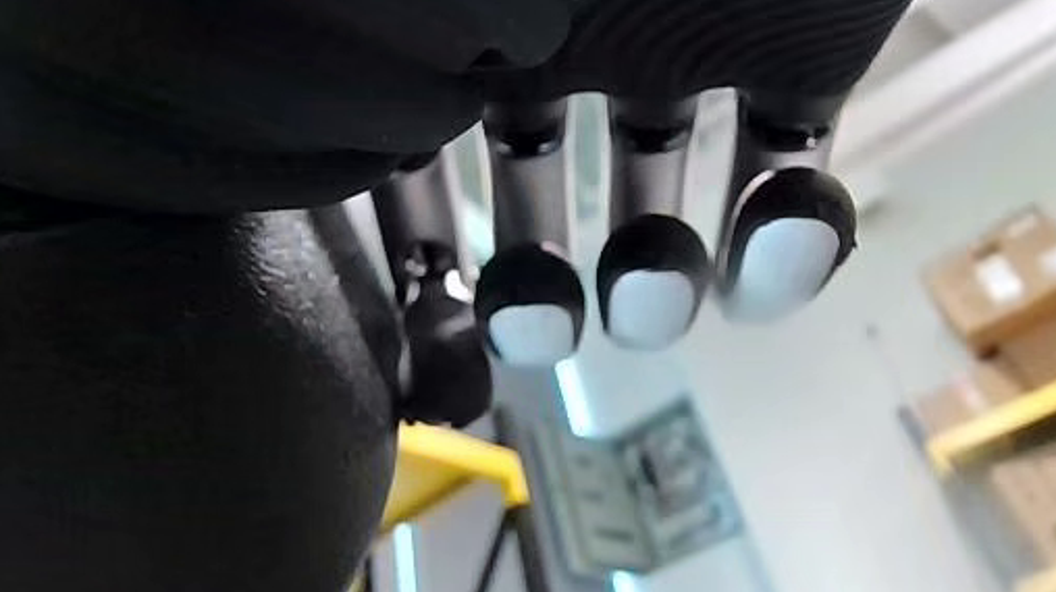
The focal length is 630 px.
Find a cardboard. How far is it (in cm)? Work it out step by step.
Position in the image: (1021, 275)
Opposite edges: (983, 236), (1036, 323)
Size in pixels = √((1036 - 983)² + (323 - 236)²) = 102 px
Real size ≈ 20.4 cm
Depth = focal length × real size / size in pixels = 630 × 20.4 / 102 = 126.0 cm
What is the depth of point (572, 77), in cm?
8.4
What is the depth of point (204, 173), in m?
0.062
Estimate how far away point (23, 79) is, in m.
0.051
